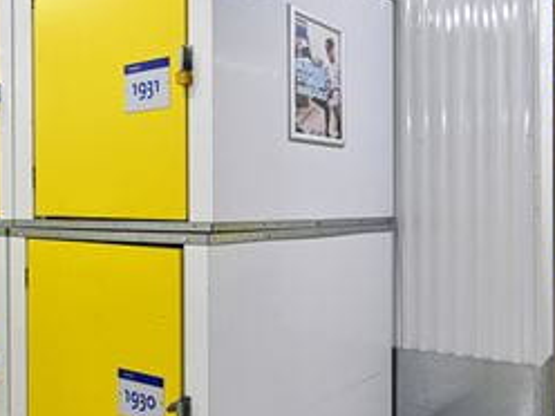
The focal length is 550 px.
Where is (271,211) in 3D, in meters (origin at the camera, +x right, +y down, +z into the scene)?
(0.00, 0.01, 2.20)

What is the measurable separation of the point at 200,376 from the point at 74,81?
131 cm

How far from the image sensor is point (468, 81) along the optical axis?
2.62 meters

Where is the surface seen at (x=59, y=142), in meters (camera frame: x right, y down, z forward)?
(-0.87, -0.28, 2.51)

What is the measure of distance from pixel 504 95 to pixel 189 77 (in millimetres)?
1489

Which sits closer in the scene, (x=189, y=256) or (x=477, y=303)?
(x=189, y=256)

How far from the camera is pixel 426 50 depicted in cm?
276

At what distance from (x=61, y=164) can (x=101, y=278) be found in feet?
1.77

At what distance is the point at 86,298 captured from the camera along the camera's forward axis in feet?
7.82

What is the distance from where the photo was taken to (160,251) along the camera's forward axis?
210cm

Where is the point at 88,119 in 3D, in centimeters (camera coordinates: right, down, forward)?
(-73, -36, 238)

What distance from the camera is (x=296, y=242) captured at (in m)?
2.31

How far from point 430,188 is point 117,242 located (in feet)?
4.93

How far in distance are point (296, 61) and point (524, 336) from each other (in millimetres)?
1657

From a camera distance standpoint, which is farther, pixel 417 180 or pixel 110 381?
pixel 417 180

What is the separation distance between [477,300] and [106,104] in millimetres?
1895

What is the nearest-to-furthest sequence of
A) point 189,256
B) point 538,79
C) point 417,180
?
1. point 189,256
2. point 538,79
3. point 417,180

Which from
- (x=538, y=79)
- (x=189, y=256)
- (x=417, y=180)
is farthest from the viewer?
(x=417, y=180)

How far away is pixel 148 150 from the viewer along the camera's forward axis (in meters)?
2.15

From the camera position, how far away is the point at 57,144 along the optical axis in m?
2.52

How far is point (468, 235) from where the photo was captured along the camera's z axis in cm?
264

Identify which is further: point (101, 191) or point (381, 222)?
point (381, 222)

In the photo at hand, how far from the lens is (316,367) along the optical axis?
2.42m
